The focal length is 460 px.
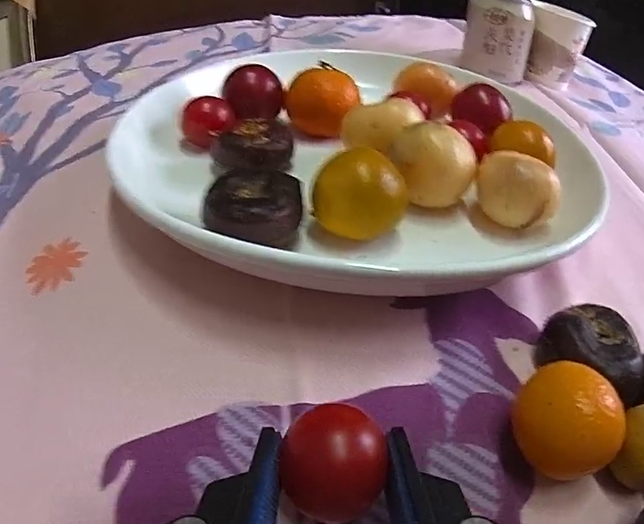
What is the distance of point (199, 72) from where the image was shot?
0.932 feet

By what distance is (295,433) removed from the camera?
0.109m

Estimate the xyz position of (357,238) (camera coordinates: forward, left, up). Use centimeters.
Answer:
(18.2, -1.4, 0.9)

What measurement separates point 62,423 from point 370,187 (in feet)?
0.458

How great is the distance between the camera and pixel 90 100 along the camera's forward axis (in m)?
0.332

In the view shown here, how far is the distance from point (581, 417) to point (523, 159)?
120mm

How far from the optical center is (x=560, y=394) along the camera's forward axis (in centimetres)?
11.5

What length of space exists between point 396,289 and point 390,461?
0.194 ft

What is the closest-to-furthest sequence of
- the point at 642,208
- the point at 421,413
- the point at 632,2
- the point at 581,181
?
the point at 421,413, the point at 581,181, the point at 642,208, the point at 632,2

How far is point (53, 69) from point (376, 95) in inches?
13.74

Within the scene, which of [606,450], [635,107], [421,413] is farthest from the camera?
[635,107]

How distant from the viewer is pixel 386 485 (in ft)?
0.352

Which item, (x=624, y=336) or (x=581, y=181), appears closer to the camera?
(x=624, y=336)

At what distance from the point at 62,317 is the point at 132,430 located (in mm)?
65

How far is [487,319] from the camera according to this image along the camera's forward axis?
174 millimetres

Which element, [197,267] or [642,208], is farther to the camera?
[642,208]

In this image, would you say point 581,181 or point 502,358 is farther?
point 581,181

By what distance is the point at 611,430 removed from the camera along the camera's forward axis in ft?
0.357

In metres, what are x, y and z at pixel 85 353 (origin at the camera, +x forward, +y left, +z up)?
(0.154, 0.088, -0.031)

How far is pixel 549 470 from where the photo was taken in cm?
11.2

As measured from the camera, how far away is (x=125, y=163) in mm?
197

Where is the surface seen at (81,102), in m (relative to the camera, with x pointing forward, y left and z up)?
(0.330, 0.195, 0.137)

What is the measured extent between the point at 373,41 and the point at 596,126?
0.247m
